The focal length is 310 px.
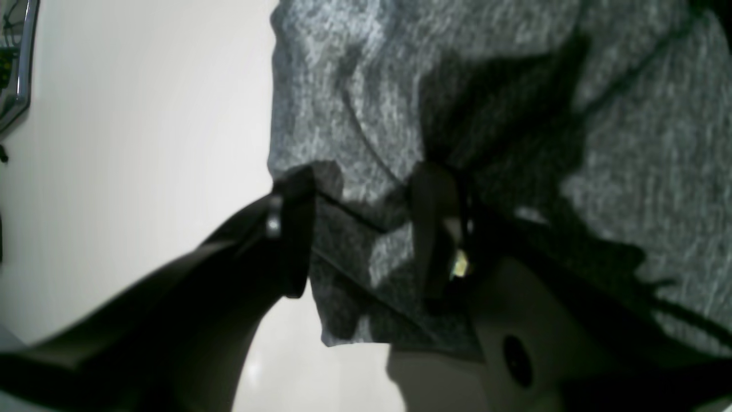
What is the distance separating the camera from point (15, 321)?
38.8cm

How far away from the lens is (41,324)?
1.092ft

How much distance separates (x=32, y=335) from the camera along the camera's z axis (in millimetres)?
358

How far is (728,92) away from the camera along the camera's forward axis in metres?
0.082

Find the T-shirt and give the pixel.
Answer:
(486,86)
